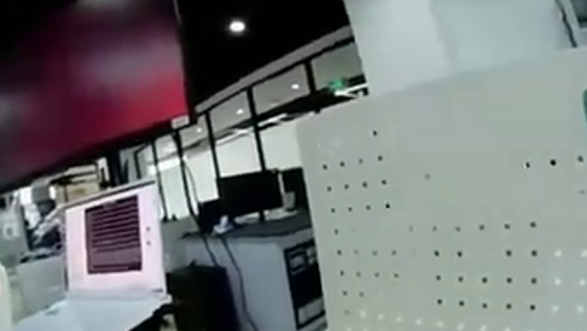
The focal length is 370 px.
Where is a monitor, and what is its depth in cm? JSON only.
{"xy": [248, 191], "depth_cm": 299.6}
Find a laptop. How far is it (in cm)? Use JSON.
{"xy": [113, 226], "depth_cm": 76.5}
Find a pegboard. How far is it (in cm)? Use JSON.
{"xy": [534, 278], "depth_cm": 24.9}
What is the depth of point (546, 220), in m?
0.234
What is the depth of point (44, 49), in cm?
64.5
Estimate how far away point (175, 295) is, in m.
2.757
